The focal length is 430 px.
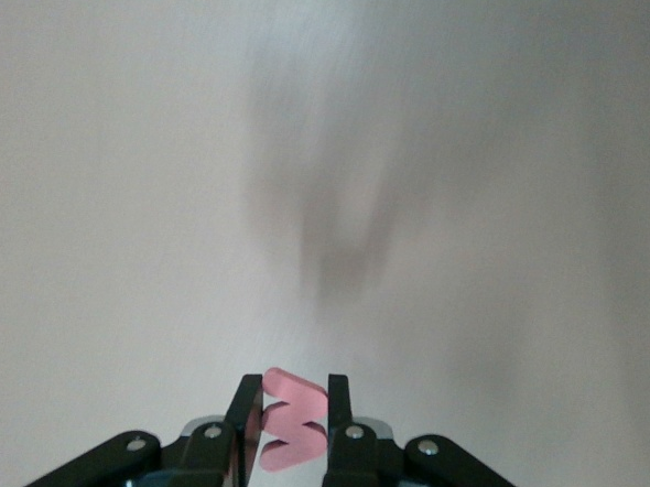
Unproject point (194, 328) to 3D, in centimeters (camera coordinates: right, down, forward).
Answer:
(-6.9, 4.5, 22.4)

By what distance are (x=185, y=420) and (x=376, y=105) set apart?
0.20 metres

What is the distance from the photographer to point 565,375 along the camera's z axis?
215 millimetres

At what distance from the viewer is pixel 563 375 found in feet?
0.70

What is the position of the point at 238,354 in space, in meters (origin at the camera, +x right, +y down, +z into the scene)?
(-0.046, 0.059, 0.225)

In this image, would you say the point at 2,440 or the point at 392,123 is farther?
the point at 2,440

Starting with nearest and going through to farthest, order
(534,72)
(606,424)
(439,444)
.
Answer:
1. (439,444)
2. (534,72)
3. (606,424)

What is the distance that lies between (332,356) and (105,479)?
135 mm

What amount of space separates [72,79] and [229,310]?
0.443 ft

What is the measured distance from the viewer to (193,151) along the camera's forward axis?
205 mm

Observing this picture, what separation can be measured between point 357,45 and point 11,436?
290 mm

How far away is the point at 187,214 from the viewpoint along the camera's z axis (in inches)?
8.34

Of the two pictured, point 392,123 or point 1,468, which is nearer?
point 392,123

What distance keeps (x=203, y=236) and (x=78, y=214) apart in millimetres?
66

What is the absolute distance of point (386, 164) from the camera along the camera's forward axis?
0.657 ft

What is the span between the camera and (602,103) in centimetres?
18.8

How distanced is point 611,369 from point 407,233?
4.91 inches

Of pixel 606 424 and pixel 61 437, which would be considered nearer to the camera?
pixel 606 424

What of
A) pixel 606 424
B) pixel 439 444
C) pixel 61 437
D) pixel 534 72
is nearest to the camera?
pixel 439 444

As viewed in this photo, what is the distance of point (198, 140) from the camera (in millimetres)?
204

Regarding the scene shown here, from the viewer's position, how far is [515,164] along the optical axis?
7.71 inches

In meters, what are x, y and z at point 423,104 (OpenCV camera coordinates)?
(0.044, -0.063, 0.194)

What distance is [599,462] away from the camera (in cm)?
22.3
